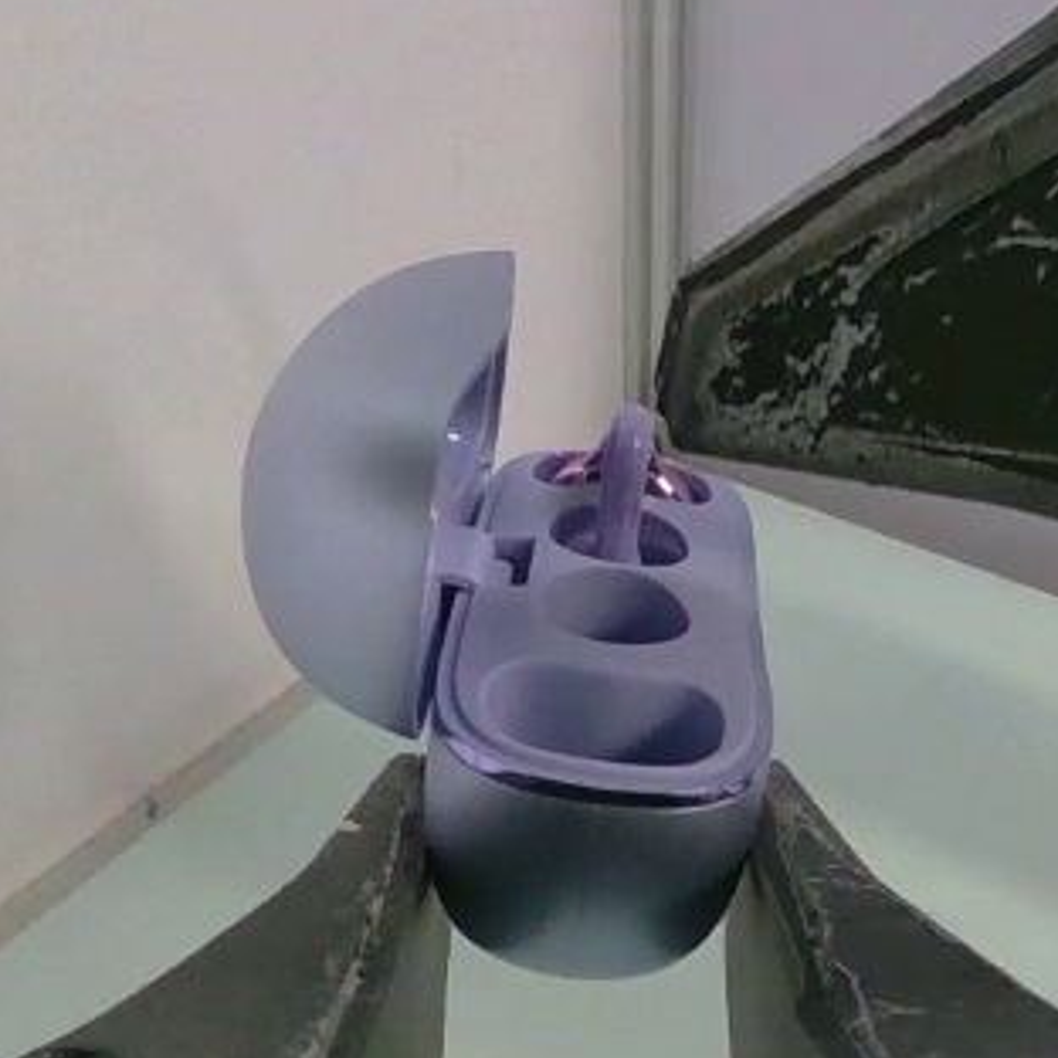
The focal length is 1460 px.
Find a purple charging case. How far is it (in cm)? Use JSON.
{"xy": [517, 608], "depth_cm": 12.1}
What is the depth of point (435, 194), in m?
0.722
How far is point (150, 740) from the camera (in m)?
0.685
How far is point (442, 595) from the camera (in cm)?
11.8
